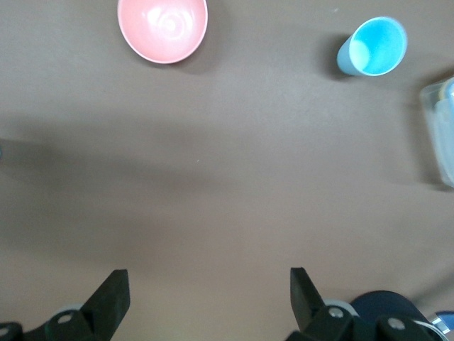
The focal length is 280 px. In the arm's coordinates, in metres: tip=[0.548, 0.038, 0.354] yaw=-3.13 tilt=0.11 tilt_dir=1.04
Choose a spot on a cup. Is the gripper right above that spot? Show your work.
Cup: pixel (374, 50)
Where the gripper would land: (231, 164)
Gap right in the image ≈ 0.230 m
Gap up in the image ≈ 0.191 m
Image right, in the arm's axes = (cos(yaw), sin(yaw)) = (cos(-3.13), sin(-3.13)) = (-1.000, -0.012)
Image up, in the arm's axes = (-sin(yaw), cos(yaw)) = (0.012, -1.000)
Move = gap right * image right + gap up * image up = 0.230 * (-1.000, -0.012) + 0.191 * (0.012, -1.000) = (-0.228, -0.194) m
Target = tip + move = (0.548, 0.038) + (-0.228, -0.194) = (0.320, -0.156) m
Distance to move = sqrt((-0.228)^2 + (-0.194)^2) = 0.299 m
Lined up (within 0.02 m)? 0.299 >= 0.02, so no
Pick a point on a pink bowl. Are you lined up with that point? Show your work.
Pink bowl: pixel (164, 30)
Where the gripper would land: (231, 164)
Gap right in the image ≈ -0.108 m
Gap up in the image ≈ 0.229 m
Image right, in the arm's axes = (cos(yaw), sin(yaw)) = (cos(-3.13), sin(-3.13)) = (-1.000, -0.012)
Image up, in the arm's axes = (-sin(yaw), cos(yaw)) = (0.012, -1.000)
Move = gap right * image right + gap up * image up = -0.108 * (-1.000, -0.012) + 0.229 * (0.012, -1.000) = (0.111, -0.228) m
Target = tip + move = (0.548, 0.038) + (0.111, -0.228) = (0.659, -0.190) m
Distance to move = sqrt(0.111^2 + (-0.228)^2) = 0.254 m
Lined up (within 0.02 m)? 0.254 >= 0.02, so no
